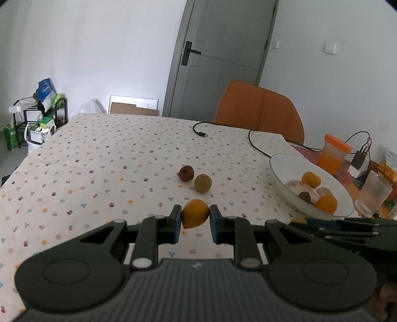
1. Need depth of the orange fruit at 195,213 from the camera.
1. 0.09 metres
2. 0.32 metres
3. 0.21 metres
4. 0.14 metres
4
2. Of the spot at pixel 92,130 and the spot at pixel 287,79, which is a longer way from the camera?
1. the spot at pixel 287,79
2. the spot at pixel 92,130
1
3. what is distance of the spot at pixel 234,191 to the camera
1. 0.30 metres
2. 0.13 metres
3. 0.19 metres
1
